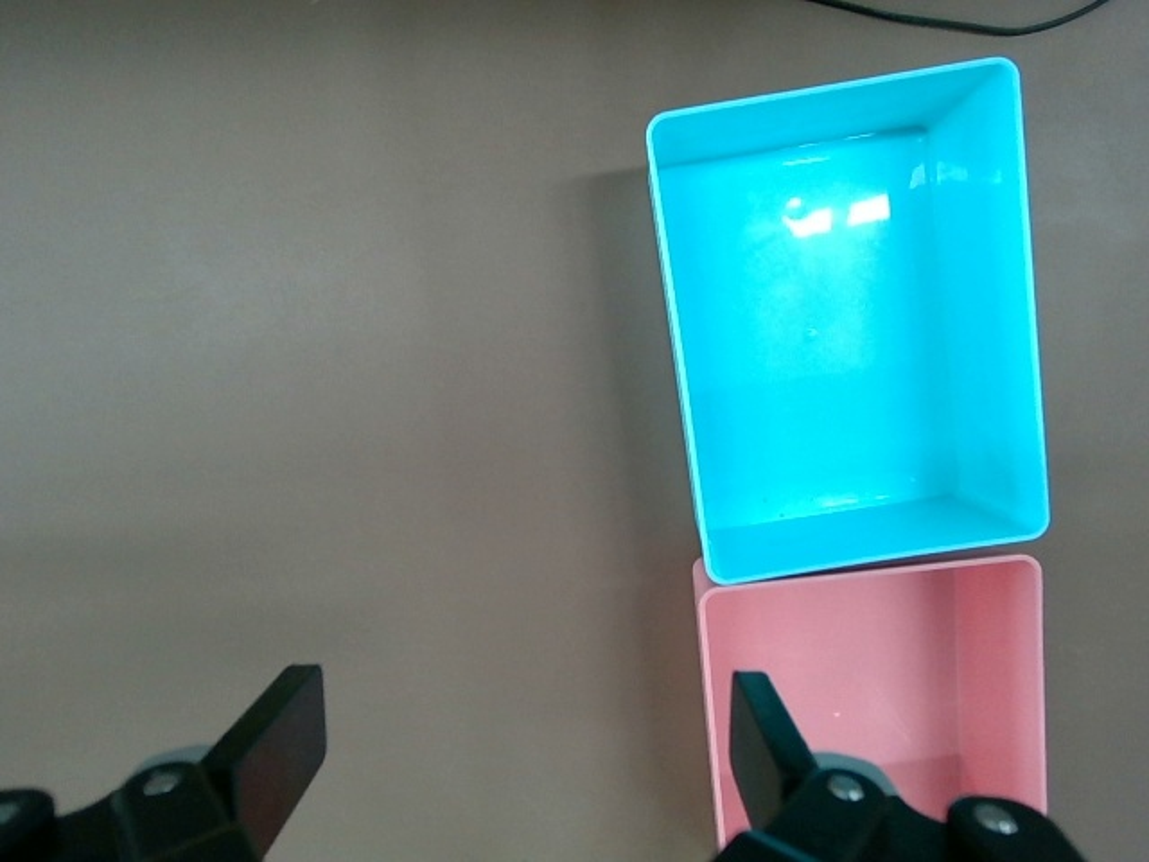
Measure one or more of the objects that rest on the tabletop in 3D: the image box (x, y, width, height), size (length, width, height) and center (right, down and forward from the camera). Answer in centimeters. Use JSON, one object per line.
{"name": "blue plastic bin", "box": [648, 59, 400, 525], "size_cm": [32.6, 23.6, 9.2], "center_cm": [19.7, -7.3, 51.6]}

